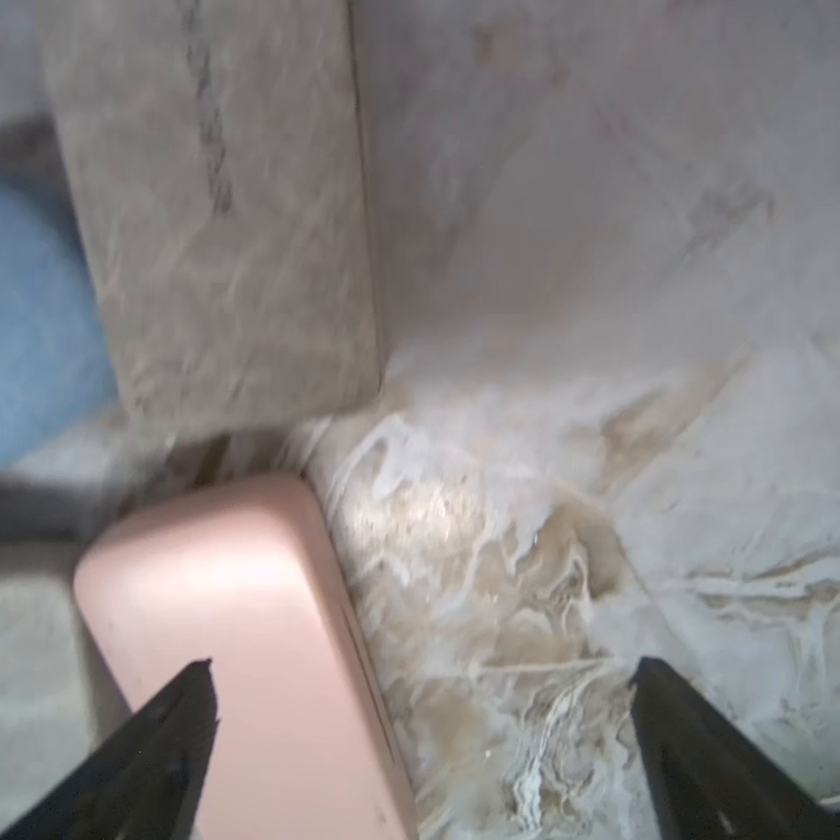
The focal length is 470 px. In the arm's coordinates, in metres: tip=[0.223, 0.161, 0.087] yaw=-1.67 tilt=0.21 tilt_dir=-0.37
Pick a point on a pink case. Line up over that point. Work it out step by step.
Pink case: at (232, 639)
Spot straight below the gripper: (418, 510)
Gap right in the image ≈ -0.056 m
Gap up in the image ≈ -0.022 m
Image right, in the arm's axes = (cos(yaw), sin(yaw)) = (cos(-1.67), sin(-1.67)) = (-0.099, -0.995)
Image up, in the arm's axes = (-sin(yaw), cos(yaw)) = (0.995, -0.099)
Move = gap right × image right + gap up × image up = -0.056 × (-0.099, -0.995) + (-0.022) × (0.995, -0.099) = (-0.016, 0.058) m
Goal = tip + move = (0.223, 0.161) + (-0.016, 0.058) = (0.207, 0.219) m
Distance to move = √((-0.016)² + 0.058²) = 0.060 m
Lined up to begin with (within 0.02 m)? 0.060 ≥ 0.02, so no
